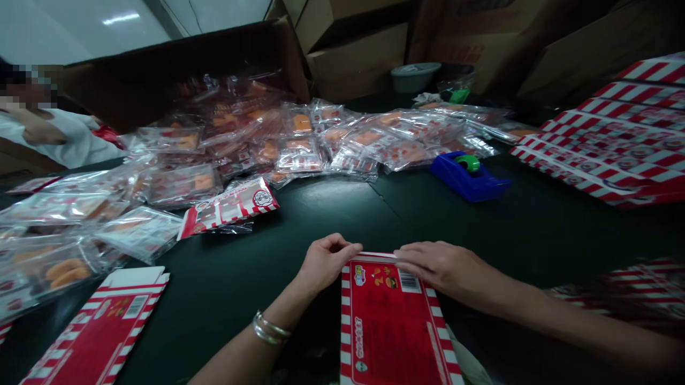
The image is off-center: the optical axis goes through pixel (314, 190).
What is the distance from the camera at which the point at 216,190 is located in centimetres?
51.6

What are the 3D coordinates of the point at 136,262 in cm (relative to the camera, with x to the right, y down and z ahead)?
(-40.7, 21.9, 38.6)

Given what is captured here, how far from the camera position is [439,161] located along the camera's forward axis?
407mm

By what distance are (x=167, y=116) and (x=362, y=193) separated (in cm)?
84.5

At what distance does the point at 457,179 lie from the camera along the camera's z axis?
374mm

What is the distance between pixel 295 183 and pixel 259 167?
0.523 ft

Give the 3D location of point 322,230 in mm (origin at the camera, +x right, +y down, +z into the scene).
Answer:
(19, 119, 381)

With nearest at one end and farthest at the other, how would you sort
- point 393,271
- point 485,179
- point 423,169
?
1. point 393,271
2. point 485,179
3. point 423,169

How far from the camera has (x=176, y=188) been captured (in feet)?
1.668

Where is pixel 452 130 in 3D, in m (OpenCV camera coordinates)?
(0.406, -0.238, 0.493)

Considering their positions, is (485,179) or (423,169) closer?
(485,179)

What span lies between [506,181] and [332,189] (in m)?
0.347

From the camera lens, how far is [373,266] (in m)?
0.266

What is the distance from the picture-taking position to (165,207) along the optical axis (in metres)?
0.513

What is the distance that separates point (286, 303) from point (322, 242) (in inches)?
4.28

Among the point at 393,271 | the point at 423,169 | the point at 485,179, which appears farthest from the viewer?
the point at 423,169

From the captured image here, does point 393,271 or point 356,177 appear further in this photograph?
point 356,177

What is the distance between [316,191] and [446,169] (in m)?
0.320

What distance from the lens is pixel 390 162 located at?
1.474ft

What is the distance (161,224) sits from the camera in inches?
17.83

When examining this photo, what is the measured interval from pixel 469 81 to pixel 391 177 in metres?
0.657

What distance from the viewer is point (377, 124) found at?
0.546 m
